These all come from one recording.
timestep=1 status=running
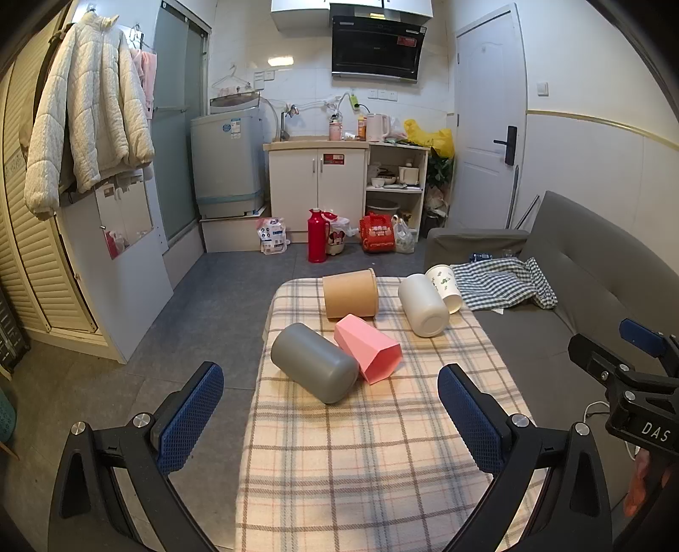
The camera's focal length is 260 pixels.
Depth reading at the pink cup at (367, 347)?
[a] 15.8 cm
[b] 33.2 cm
b
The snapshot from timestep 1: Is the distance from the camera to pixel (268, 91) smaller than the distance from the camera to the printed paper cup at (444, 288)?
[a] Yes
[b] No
b
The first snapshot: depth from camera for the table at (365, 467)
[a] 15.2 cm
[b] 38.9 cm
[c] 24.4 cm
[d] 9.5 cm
c
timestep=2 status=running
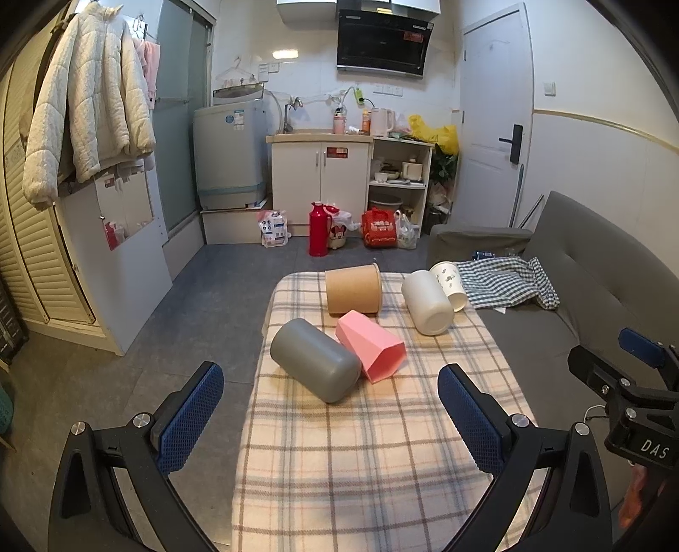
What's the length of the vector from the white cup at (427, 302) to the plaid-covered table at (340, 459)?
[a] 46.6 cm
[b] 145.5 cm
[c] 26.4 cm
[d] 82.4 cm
c
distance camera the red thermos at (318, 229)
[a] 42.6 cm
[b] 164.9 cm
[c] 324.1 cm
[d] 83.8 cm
b
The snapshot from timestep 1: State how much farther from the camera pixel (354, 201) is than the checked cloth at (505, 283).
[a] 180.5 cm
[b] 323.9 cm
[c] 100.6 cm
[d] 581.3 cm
c
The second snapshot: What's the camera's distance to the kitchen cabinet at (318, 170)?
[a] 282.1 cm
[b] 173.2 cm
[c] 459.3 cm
b
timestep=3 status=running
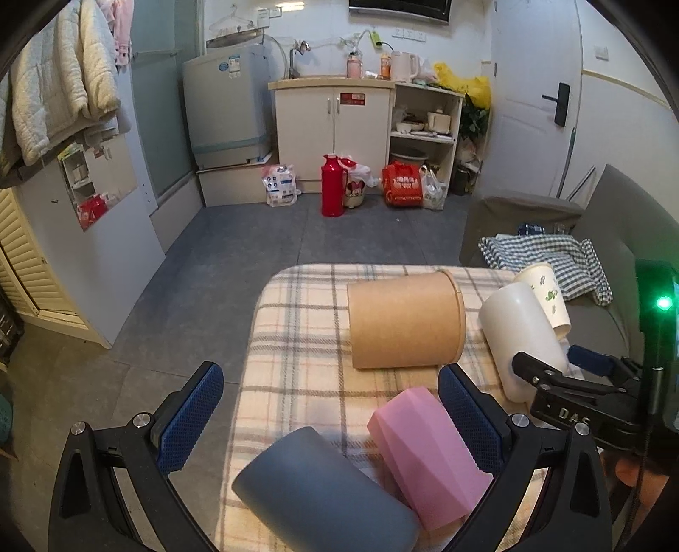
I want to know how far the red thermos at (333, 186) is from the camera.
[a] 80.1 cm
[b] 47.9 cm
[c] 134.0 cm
c
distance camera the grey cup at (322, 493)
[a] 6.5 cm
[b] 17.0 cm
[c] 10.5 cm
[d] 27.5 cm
c
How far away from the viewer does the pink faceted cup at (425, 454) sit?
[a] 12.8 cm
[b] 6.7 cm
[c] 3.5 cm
a
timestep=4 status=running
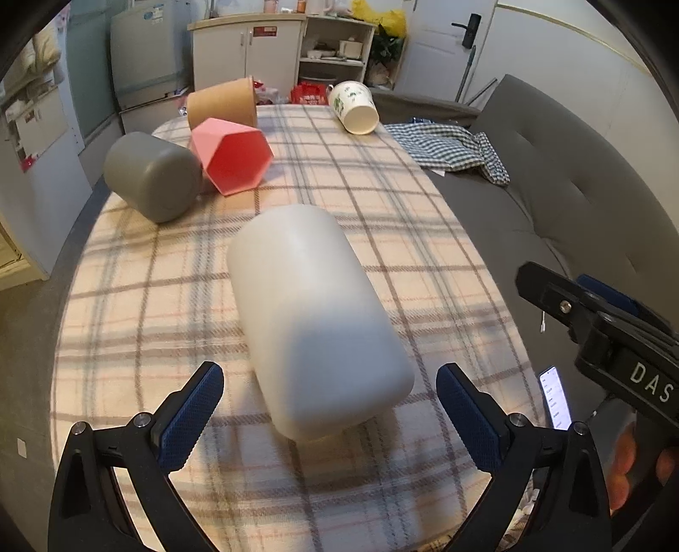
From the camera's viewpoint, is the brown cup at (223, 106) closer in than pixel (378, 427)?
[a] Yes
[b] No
b
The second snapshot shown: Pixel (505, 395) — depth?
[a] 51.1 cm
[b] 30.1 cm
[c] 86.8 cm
b
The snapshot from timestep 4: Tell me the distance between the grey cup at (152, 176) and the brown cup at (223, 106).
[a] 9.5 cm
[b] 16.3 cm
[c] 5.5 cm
b
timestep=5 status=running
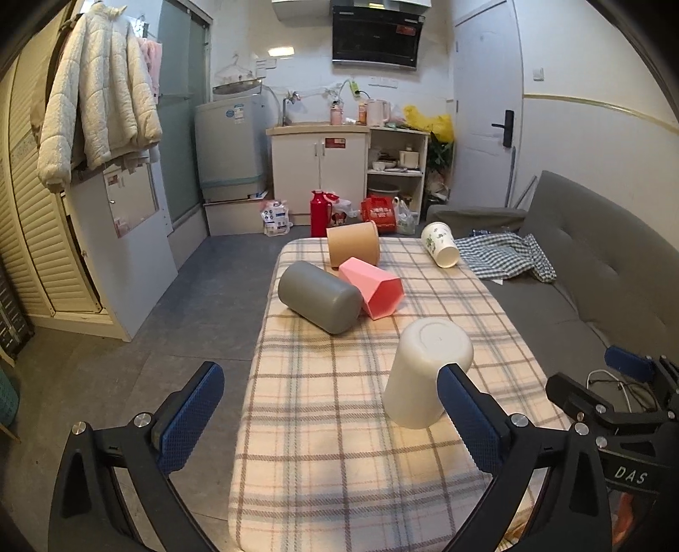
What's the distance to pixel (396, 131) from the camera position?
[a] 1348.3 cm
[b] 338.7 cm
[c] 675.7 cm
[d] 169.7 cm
d
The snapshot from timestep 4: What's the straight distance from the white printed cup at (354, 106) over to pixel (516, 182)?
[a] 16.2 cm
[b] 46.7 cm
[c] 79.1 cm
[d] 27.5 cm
c
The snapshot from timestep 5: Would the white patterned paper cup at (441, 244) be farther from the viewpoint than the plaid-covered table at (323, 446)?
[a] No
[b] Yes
b
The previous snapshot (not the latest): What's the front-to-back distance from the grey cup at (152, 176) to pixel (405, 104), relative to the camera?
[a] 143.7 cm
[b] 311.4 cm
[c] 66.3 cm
c
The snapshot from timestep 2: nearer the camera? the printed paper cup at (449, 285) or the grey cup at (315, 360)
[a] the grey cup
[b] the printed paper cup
a
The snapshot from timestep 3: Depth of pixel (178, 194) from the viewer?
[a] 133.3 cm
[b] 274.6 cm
a
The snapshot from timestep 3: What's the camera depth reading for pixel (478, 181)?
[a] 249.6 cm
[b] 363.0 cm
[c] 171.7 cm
c
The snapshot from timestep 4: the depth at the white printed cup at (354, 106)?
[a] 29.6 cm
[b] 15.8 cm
a
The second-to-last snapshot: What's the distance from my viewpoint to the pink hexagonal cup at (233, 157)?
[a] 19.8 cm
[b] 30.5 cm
a
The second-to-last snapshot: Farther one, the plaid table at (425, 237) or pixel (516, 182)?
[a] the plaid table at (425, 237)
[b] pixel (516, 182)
b
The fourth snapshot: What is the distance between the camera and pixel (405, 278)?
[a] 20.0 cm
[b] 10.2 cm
a
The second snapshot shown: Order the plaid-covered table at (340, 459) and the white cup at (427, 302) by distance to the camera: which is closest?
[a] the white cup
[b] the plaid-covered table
b
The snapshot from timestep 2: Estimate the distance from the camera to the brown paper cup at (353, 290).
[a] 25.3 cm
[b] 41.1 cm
b
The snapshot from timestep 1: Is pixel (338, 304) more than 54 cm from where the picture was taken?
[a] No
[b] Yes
a
